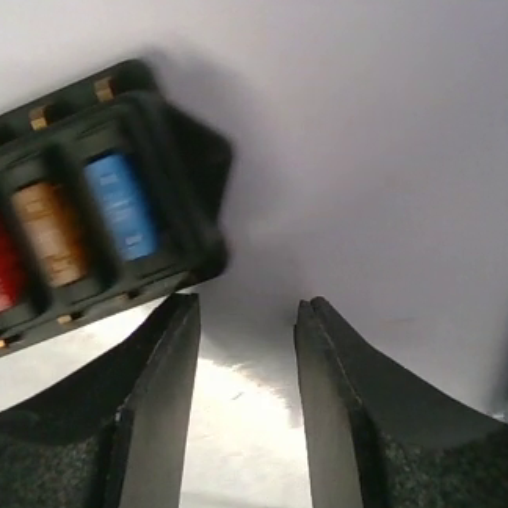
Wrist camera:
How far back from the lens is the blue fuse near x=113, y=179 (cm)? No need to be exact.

12 cm

